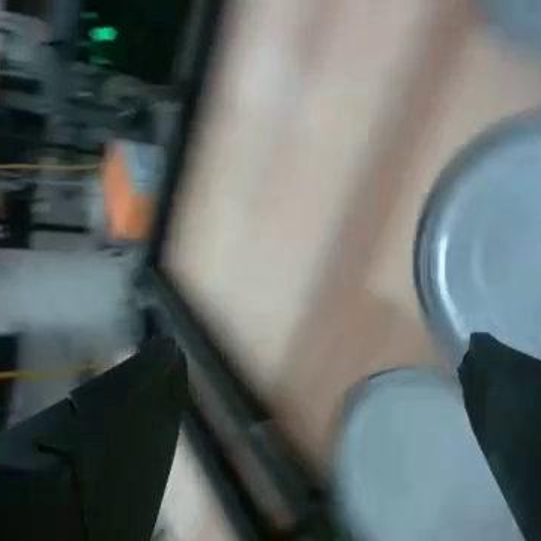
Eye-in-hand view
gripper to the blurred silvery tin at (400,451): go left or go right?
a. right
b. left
a. right
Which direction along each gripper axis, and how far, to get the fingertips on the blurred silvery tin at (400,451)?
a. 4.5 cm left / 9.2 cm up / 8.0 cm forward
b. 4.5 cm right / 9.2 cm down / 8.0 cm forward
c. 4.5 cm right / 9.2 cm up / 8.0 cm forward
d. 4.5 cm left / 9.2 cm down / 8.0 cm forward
b. 4.5 cm right / 9.2 cm down / 8.0 cm forward
